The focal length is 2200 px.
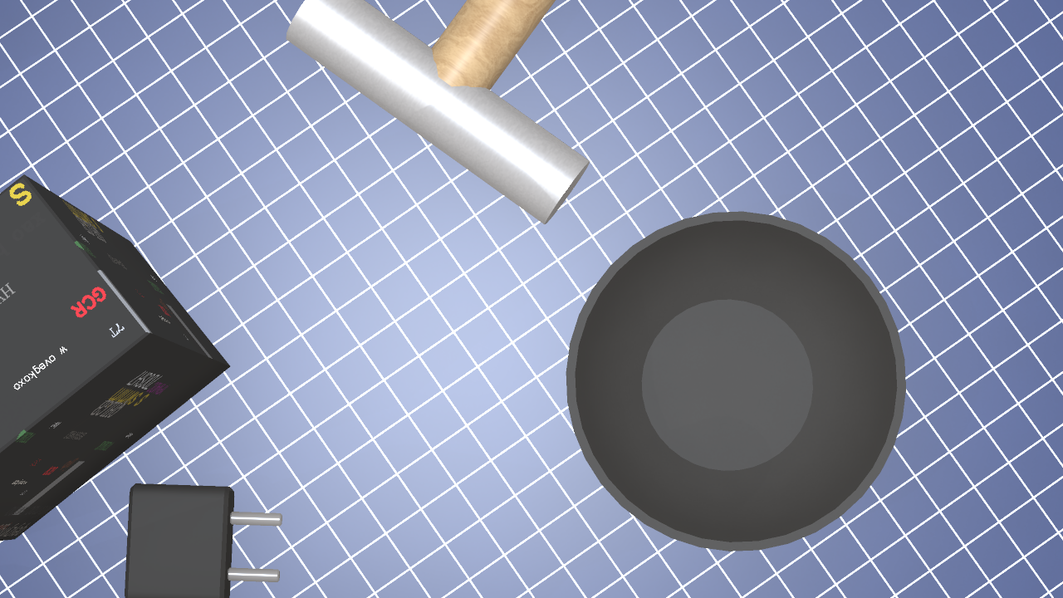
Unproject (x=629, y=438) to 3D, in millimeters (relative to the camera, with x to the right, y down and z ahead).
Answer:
(34, 47, 752)

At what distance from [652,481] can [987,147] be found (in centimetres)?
16.7

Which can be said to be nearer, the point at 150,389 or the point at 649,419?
the point at 150,389

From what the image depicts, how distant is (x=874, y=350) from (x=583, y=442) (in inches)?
4.07

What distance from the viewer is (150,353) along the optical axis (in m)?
0.629

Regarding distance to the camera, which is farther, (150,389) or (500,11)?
(500,11)

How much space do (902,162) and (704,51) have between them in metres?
0.079

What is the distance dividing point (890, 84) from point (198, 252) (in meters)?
0.250

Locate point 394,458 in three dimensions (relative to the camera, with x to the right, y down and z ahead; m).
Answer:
(-0.048, 0.055, 0.762)

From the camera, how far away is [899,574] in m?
0.759

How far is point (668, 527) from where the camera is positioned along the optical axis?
0.725 meters

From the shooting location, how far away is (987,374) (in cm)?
76.5

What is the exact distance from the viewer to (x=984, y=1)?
777 mm

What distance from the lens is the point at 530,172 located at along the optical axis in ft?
2.442

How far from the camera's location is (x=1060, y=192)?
0.771 m

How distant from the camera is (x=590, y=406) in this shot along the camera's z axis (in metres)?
0.740

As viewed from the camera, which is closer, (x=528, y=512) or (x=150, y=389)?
(x=150, y=389)
